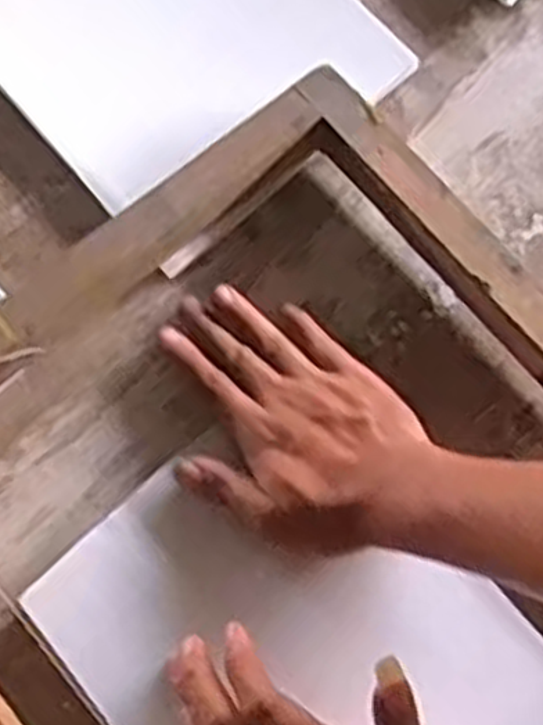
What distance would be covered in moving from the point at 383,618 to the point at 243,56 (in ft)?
1.20

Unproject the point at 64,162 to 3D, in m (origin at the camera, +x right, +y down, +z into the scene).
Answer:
(-0.131, -0.126, 0.639)

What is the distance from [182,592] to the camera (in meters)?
0.57

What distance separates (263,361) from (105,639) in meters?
0.18

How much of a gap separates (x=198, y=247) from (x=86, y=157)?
97 mm

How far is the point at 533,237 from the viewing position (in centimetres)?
64.1

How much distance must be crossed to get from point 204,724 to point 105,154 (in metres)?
0.34

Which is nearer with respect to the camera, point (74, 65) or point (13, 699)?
point (13, 699)

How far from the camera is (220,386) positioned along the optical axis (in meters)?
0.59

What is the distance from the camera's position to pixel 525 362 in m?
0.60

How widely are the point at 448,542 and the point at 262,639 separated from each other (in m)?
0.13

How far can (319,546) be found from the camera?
1.828 feet

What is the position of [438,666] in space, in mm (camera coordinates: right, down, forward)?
(91, 165, 570)

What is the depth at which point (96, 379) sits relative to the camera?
0.61 metres

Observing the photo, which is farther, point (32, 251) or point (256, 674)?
point (32, 251)

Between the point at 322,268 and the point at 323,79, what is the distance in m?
0.11

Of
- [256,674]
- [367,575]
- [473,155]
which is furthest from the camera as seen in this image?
[473,155]

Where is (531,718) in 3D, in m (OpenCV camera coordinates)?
(0.138, 0.190, 0.559)

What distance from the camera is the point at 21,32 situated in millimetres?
652

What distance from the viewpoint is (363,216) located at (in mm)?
640

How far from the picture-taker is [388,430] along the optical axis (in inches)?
22.28

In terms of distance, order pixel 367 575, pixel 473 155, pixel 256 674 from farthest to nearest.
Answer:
pixel 473 155, pixel 367 575, pixel 256 674

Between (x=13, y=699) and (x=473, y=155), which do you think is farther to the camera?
(x=473, y=155)
